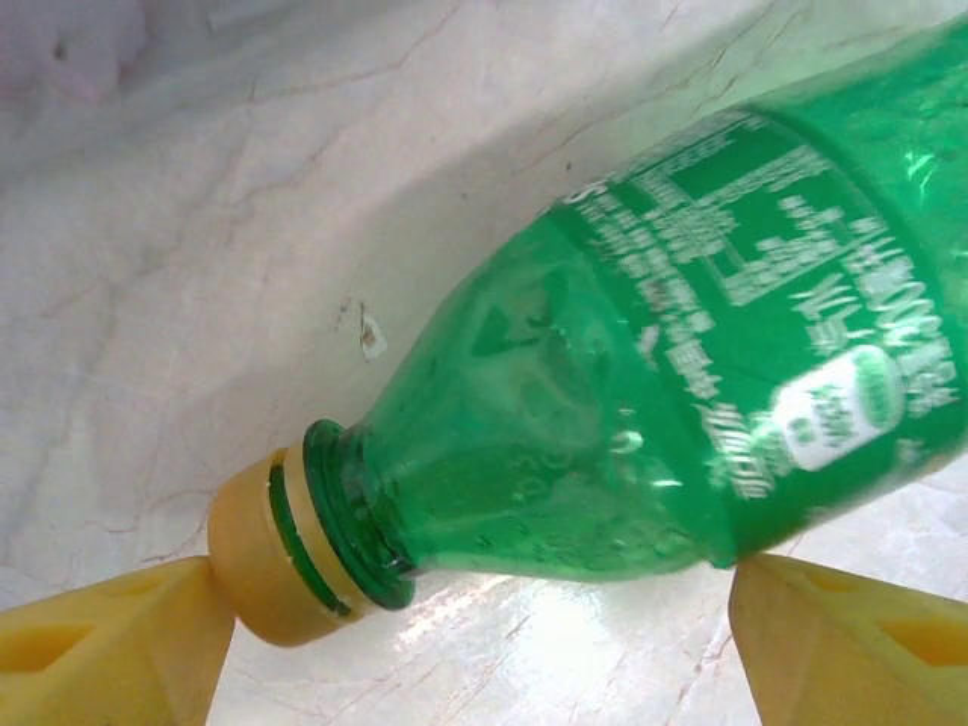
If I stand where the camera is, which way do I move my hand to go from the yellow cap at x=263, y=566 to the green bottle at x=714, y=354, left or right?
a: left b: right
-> b
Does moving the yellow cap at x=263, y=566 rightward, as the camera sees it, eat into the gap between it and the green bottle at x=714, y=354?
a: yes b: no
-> a
